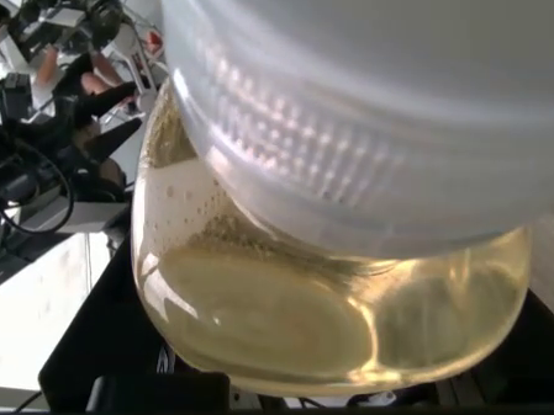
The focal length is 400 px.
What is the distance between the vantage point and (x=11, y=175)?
1.532 feet

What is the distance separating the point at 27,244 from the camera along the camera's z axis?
0.517m

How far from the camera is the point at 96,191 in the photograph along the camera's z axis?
52.3 cm

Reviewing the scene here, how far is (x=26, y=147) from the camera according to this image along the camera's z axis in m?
0.462

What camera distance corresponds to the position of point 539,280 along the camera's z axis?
379 mm

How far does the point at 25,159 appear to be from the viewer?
46.7 centimetres

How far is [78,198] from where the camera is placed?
50.5 cm

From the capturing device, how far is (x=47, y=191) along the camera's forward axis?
0.491m

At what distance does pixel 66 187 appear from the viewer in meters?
0.492
